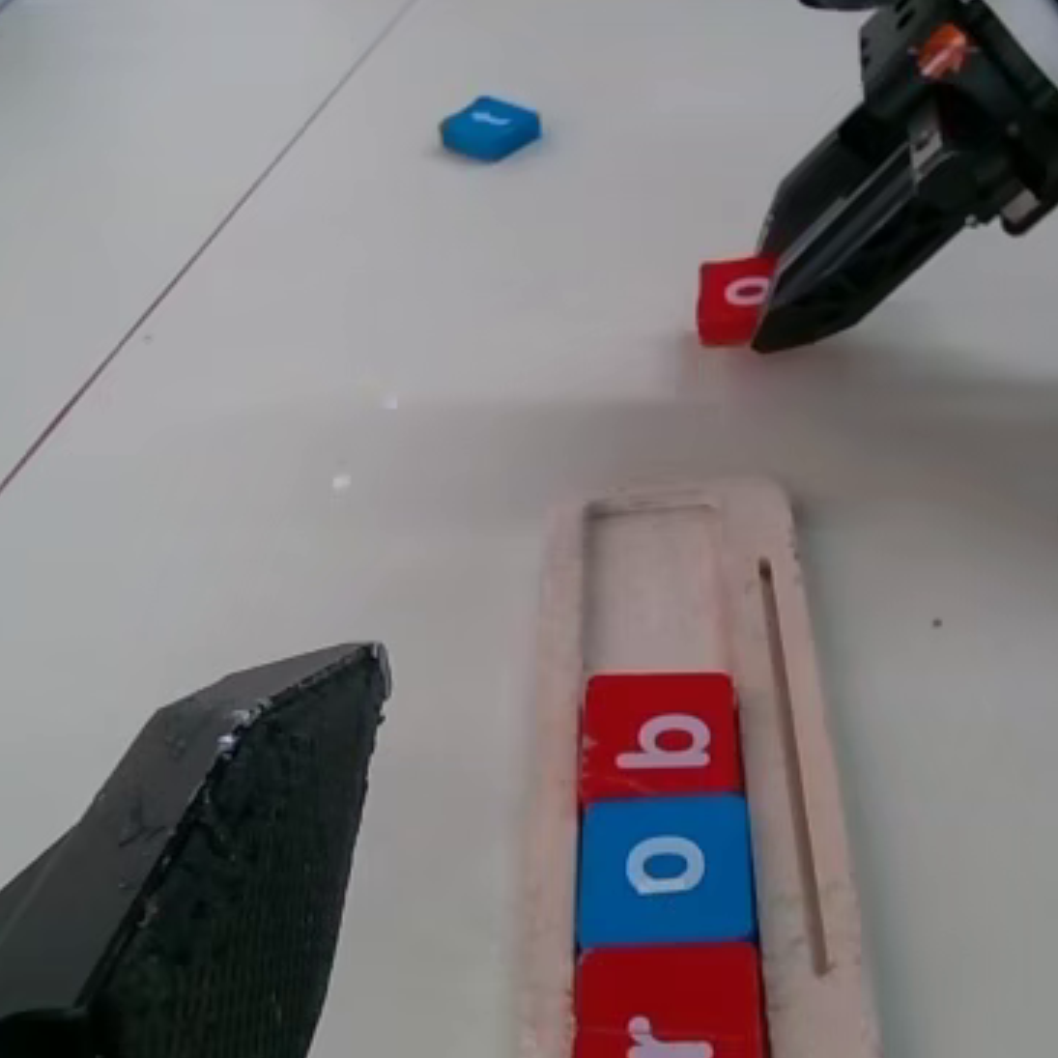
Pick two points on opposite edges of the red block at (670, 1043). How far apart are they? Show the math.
Real span ≈ 2.9 cm
Endpoints: (575, 1048), (763, 1039)
Apparent span = √((763 - 575)² + (1048 - 1039)²) = 188 px
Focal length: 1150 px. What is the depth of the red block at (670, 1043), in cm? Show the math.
Depth = focal length · real span / apparent span = 1150 · 2.9 / 188 = 17.7 cm
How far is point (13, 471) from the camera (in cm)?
30.5
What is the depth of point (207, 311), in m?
0.356
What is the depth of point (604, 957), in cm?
18.8
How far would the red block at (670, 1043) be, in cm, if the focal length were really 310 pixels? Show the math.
Depth = focal length · real span / apparent span = 310 · 2.9 / 188 = 4.8 cm
